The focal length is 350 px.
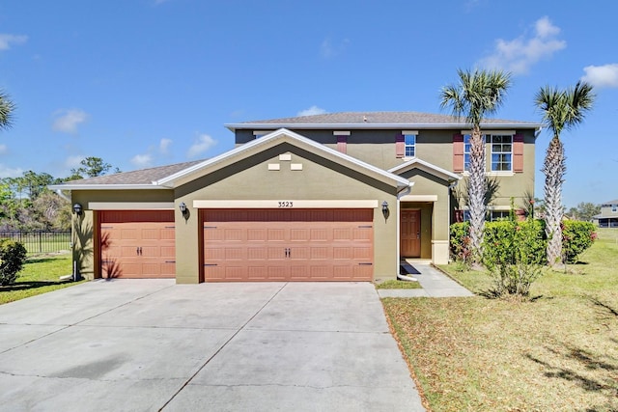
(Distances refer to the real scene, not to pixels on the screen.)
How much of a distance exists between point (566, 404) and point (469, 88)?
12.3 meters

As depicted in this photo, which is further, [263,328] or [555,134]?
[555,134]

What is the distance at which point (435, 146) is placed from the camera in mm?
17516

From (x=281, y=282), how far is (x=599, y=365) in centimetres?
812

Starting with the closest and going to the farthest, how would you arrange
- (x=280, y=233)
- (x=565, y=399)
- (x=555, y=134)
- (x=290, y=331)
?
(x=565, y=399), (x=290, y=331), (x=280, y=233), (x=555, y=134)

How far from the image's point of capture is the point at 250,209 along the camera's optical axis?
37.3ft

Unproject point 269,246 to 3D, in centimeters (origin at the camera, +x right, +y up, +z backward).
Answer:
(-128, -133, -1135)

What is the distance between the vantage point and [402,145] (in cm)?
1764

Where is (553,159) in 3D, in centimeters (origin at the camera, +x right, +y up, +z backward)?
(989, 187, -1398)

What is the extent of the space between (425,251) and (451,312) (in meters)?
8.51

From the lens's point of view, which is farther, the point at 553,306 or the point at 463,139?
the point at 463,139

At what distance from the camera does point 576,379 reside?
4562 mm

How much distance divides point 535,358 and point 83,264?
1317cm

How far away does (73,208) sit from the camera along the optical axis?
11.9 m

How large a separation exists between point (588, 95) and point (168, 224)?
1616 cm

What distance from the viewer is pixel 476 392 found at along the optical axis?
4.24m

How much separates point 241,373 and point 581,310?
24.8 ft

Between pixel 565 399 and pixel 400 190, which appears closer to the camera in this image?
pixel 565 399

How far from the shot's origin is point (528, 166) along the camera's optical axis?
688 inches

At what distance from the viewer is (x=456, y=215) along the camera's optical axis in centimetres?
1661

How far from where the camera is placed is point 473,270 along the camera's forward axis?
13141mm

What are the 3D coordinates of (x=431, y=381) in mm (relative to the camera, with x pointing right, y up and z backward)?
(1598, -2299, -4527)

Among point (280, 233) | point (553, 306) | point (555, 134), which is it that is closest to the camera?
point (553, 306)
